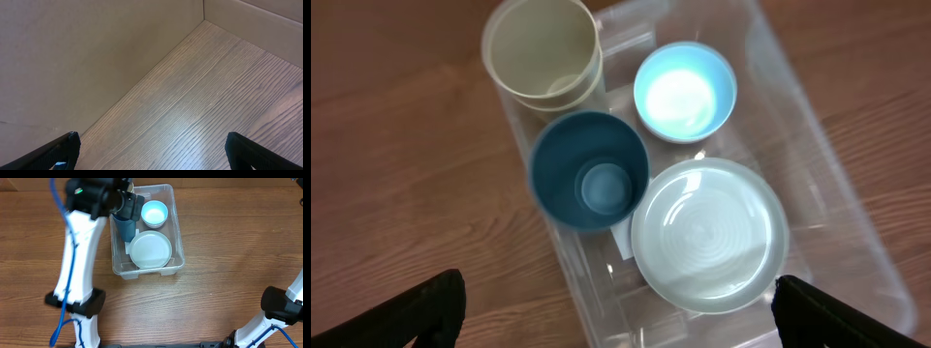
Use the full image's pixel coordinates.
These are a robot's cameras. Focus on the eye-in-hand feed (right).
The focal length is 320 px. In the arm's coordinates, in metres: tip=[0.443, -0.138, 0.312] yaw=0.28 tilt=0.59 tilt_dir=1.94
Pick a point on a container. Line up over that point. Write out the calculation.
Container: at (853, 222)
Where the gripper would land: (635, 233)
Gap right in the image ≈ 0.285 m
Gap up in the image ≈ 0.016 m
Image right, in the arm's axes = (cos(yaw), sin(yaw)) = (cos(0.28), sin(0.28)) = (0.961, 0.276)
Image up, in the arm's axes = (-sin(yaw), cos(yaw)) = (-0.276, 0.961)
Move = gap right × image right + gap up × image up = 0.285 × (0.961, 0.276) + 0.016 × (-0.276, 0.961) = (0.269, 0.094) m
Target = tip + move = (0.443, -0.138) + (0.269, 0.094) = (0.712, -0.044) m
Distance to move = √(0.269² + 0.094²) = 0.285 m
Lined up before moving (within 0.02 m)? 0.285 ≥ 0.02, so no
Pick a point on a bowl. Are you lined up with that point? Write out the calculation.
Bowl: at (684, 88)
Where the gripper would land: (635, 233)
Gap right in the image ≈ 0.062 m
Gap up in the image ≈ 0.182 m
Image right, in the arm's axes = (cos(yaw), sin(yaw)) = (cos(0.28), sin(0.28)) = (0.961, 0.276)
Image up, in the arm's axes = (-sin(yaw), cos(yaw)) = (-0.276, 0.961)
Move = gap right × image right + gap up × image up = 0.062 × (0.961, 0.276) + 0.182 × (-0.276, 0.961) = (0.009, 0.192) m
Target = tip + move = (0.443, -0.138) + (0.009, 0.192) = (0.452, 0.054) m
Distance to move = √(0.009² + 0.192²) = 0.192 m
Lined up (within 0.02 m)? 0.192 ≥ 0.02, so no
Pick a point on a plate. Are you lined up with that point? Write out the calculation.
Plate: at (709, 237)
Where the gripper would land: (635, 233)
Gap right in the image ≈ 0.094 m
Gap up in the image ≈ -0.004 m
Image right, in the arm's axes = (cos(yaw), sin(yaw)) = (cos(0.28), sin(0.28)) = (0.961, 0.276)
Image up, in the arm's axes = (-sin(yaw), cos(yaw)) = (-0.276, 0.961)
Move = gap right × image right + gap up × image up = 0.094 × (0.961, 0.276) + (-0.004) × (-0.276, 0.961) = (0.091, 0.022) m
Target = tip + move = (0.443, -0.138) + (0.091, 0.022) = (0.534, -0.116) m
Distance to move = √(0.091² + 0.022²) = 0.094 m
Lined up (within 0.02 m)? 0.094 ≥ 0.02, so no
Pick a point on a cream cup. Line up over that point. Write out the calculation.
Cream cup: at (543, 48)
Where the gripper would land: (635, 233)
Gap right in the image ≈ -0.089 m
Gap up in the image ≈ 0.185 m
Image right, in the arm's axes = (cos(yaw), sin(yaw)) = (cos(0.28), sin(0.28)) = (0.961, 0.276)
Image up, in the arm's axes = (-sin(yaw), cos(yaw)) = (-0.276, 0.961)
Move = gap right × image right + gap up × image up = -0.089 × (0.961, 0.276) + 0.185 × (-0.276, 0.961) = (-0.137, 0.153) m
Target = tip + move = (0.443, -0.138) + (-0.137, 0.153) = (0.306, 0.015) m
Distance to move = √((-0.137)² + 0.153²) = 0.205 m
Lined up before moving (within 0.02 m)? 0.205 ≥ 0.02, so no
